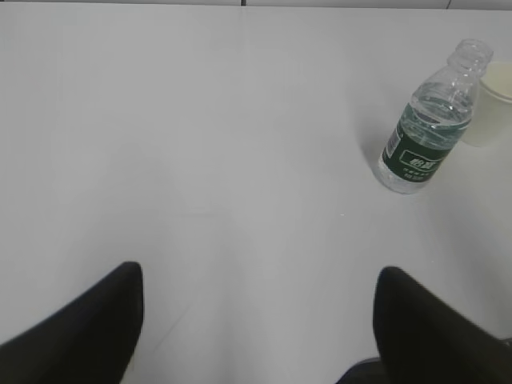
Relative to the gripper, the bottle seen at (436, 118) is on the right.
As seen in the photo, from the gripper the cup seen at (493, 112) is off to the right.
